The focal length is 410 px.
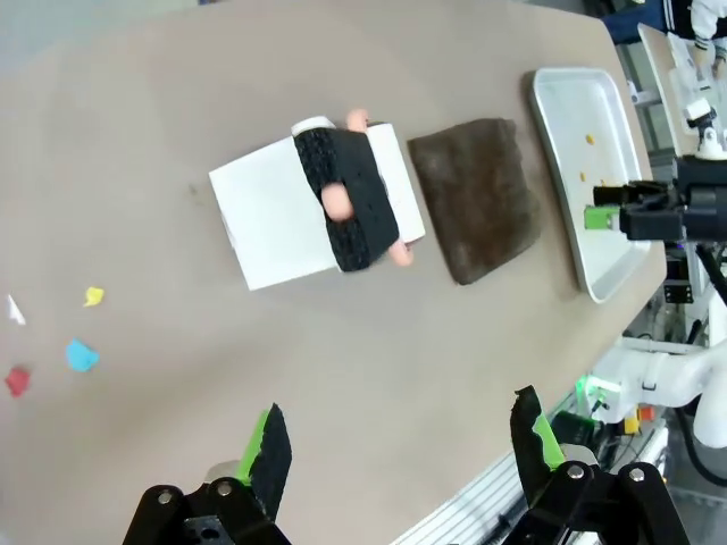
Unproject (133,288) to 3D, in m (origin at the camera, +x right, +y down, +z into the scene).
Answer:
(-0.180, 0.008, 0.288)

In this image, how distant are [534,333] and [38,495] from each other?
593 mm

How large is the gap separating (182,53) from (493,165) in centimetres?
35.7

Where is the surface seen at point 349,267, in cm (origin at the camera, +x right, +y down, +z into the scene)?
(-0.8, -0.6, 22.3)

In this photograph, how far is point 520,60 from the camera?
0.515 meters

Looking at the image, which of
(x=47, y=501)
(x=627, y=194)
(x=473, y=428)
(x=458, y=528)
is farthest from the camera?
(x=458, y=528)

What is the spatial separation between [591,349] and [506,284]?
0.833ft

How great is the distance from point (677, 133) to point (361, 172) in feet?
6.172

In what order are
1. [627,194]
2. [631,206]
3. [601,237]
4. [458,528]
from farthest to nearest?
[458,528] > [601,237] > [627,194] > [631,206]

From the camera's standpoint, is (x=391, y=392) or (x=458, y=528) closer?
(x=391, y=392)

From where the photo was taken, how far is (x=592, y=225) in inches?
14.42

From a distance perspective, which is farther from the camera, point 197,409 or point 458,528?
point 458,528

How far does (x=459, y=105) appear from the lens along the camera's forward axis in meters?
0.452

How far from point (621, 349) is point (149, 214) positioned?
3.128ft

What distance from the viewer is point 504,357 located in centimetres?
49.0

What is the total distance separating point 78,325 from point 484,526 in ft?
2.600

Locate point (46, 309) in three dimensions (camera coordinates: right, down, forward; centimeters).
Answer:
(-24.5, 2.4, 25.1)

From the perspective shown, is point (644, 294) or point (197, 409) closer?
point (197, 409)

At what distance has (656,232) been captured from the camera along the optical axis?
1.027 ft

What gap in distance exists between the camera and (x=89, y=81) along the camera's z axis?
0.851 feet

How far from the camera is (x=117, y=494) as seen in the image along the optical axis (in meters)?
0.274

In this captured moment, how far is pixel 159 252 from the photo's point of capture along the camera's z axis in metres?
0.299

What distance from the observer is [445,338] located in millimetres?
441
